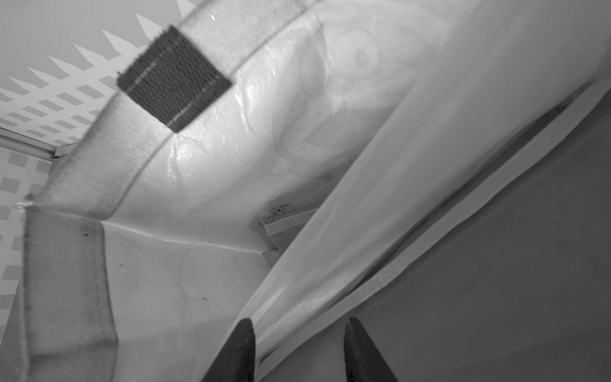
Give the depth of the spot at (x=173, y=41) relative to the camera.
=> Around 12.0 cm
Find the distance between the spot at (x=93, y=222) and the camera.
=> Around 13.1 cm
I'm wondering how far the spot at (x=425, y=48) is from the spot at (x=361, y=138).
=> Around 8.0 cm
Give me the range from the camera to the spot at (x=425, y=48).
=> Around 13.9 cm
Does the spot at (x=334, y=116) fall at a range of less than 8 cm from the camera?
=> No
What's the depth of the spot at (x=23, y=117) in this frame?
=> Around 52.2 cm
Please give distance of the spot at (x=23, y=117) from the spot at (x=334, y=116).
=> Around 69.0 cm
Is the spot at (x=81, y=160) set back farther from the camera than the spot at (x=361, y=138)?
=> No
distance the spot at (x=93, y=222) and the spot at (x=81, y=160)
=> Around 3.0 cm
